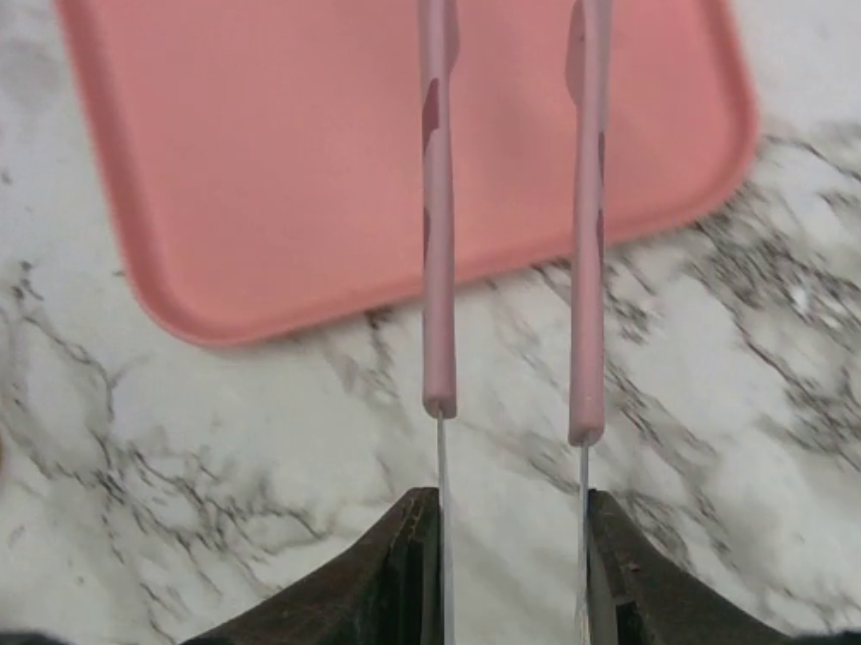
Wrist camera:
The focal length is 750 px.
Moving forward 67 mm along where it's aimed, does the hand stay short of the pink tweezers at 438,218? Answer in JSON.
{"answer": false}
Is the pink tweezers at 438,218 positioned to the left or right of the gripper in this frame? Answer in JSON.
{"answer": "left"}
